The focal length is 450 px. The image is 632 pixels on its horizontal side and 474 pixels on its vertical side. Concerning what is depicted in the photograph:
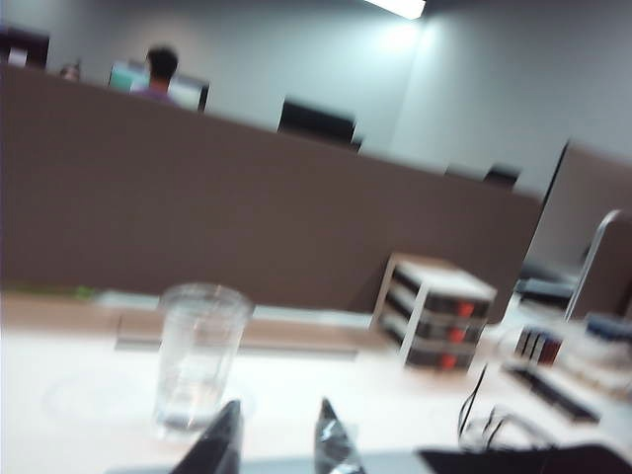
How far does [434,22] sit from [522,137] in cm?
159.8

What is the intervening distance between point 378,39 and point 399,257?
3.388 meters

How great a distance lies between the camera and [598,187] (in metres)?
1.344

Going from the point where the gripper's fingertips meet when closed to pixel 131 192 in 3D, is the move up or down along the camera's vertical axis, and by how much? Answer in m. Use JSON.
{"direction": "up", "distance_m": 0.107}

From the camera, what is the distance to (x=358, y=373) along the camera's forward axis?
696 mm

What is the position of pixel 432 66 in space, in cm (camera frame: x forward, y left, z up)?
(367.5, -87.8, 140.1)

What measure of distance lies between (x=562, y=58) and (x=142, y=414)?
9.262 ft

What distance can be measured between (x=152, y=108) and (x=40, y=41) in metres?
3.307

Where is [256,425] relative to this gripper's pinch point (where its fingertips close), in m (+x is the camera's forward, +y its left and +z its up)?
(0.423, 0.069, -0.177)

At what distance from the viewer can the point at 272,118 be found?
3.754 meters

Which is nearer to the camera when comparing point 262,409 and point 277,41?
point 262,409

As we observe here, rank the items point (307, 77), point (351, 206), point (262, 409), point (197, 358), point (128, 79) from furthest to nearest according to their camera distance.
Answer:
point (307, 77) → point (128, 79) → point (351, 206) → point (262, 409) → point (197, 358)

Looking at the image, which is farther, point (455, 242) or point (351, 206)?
point (455, 242)

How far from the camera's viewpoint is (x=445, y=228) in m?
0.872

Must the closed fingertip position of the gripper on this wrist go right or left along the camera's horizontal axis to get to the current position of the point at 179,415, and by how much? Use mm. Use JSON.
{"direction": "left", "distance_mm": 142}

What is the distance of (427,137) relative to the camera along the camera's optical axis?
141.55 inches

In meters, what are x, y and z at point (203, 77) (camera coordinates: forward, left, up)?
(3.557, 0.952, 1.271)

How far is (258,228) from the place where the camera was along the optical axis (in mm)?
752

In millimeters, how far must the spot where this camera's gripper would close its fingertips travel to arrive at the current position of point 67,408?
474

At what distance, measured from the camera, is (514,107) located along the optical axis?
2.798 meters

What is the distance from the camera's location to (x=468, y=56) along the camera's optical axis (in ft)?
10.725

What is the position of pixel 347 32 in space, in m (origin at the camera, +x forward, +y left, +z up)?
(3.694, -0.186, 1.692)

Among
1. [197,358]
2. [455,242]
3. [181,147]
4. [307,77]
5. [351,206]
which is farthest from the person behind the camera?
[307,77]

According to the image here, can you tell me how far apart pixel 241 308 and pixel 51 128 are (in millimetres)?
384

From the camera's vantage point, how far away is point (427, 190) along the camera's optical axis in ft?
2.724

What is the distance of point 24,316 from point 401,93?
3.759 m

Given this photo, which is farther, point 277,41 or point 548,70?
point 277,41
